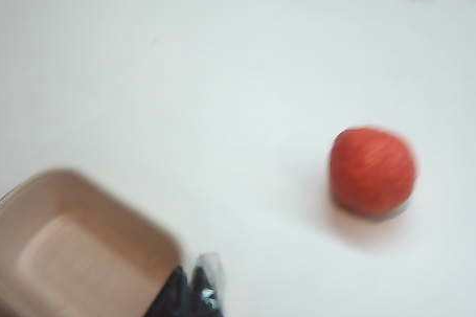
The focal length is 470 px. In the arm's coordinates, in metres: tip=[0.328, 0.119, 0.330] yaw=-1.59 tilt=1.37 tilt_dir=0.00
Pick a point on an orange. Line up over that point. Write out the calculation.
Orange: at (372, 171)
Going straight down, the gripper lands: below the image
Error right in the image: about 0.089 m
Error up in the image: about 0.194 m
Image right, in the arm's axes = (cos(yaw), sin(yaw)) = (cos(-1.59), sin(-1.59)) = (-0.019, -1.000)
Image up, in the arm's axes = (-sin(yaw), cos(yaw)) = (1.000, -0.019)
Move = error right * image right + error up * image up = 0.089 * (-0.019, -1.000) + 0.194 * (1.000, -0.019) = (0.192, -0.093) m
Goal = tip + move = (0.328, 0.119) + (0.192, -0.093) = (0.520, 0.026) m
Length of the move = sqrt(0.192^2 + (-0.093)^2) = 0.213 m
Lined up to begin with (within 0.02 m)? 0.213 >= 0.02, so no
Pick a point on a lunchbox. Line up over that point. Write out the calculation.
Lunchbox: at (69, 254)
Going straight down, the gripper lands: below the image
Error right in the image: about -0.177 m
Error up in the image: about 0.167 m
Image right, in the arm's axes = (cos(yaw), sin(yaw)) = (cos(-1.59), sin(-1.59)) = (-0.019, -1.000)
Image up, in the arm's axes = (-sin(yaw), cos(yaw)) = (1.000, -0.019)
Move = error right * image right + error up * image up = -0.177 * (-0.019, -1.000) + 0.167 * (1.000, -0.019) = (0.170, 0.174) m
Goal = tip + move = (0.328, 0.119) + (0.170, 0.174) = (0.498, 0.293) m
Length of the move = sqrt(0.170^2 + 0.174^2) = 0.243 m
Lined up to begin with (within 0.02 m)? 0.243 >= 0.02, so no
